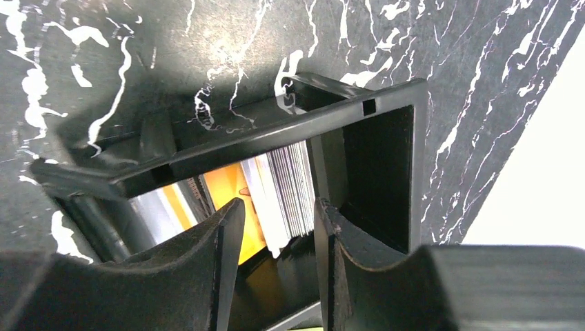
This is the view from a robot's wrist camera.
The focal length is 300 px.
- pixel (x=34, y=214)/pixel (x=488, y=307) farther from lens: pixel (x=34, y=214)
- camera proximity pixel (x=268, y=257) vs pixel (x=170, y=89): pixel (x=170, y=89)
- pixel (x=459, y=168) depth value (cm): 30.6
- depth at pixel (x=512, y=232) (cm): 35.7
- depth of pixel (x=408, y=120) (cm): 14.8
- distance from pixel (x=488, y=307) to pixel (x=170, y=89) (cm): 17.6
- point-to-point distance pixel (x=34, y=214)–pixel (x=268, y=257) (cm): 13.9
